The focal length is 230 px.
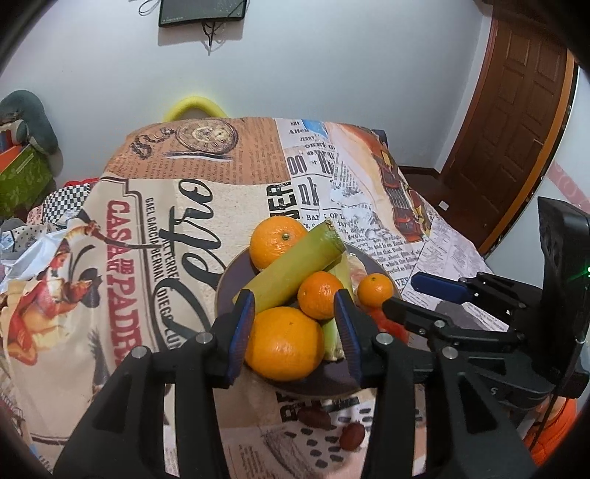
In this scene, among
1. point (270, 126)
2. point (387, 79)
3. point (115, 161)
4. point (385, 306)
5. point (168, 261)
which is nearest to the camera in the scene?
point (385, 306)

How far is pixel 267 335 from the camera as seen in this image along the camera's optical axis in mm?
148

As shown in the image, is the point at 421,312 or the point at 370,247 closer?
the point at 421,312

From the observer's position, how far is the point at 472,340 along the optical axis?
8.8 cm

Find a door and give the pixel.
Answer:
[516, 110]

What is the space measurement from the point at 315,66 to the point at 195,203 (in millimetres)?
1130

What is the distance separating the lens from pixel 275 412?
0.148 metres

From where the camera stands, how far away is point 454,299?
0.148m

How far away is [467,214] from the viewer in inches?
61.98

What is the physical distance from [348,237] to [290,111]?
109.1cm

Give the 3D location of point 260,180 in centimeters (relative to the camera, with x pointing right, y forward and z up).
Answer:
(-5.9, 36.7, 9.5)

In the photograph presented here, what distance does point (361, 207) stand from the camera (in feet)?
1.138

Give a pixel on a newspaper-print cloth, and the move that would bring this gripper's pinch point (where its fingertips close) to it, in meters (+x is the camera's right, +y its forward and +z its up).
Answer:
[147, 228], offset (-0.199, 0.128, 0.046)

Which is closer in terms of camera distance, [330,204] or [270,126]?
[330,204]

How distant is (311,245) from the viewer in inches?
7.13

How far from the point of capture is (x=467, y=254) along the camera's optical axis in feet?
1.056

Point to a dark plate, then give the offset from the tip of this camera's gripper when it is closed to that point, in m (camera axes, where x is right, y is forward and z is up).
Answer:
(229, 279), offset (-0.067, 0.088, -0.008)

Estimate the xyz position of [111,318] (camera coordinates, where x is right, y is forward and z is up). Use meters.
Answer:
(-0.182, 0.158, -0.080)

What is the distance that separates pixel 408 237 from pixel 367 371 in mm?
303

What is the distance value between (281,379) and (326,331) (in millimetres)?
54
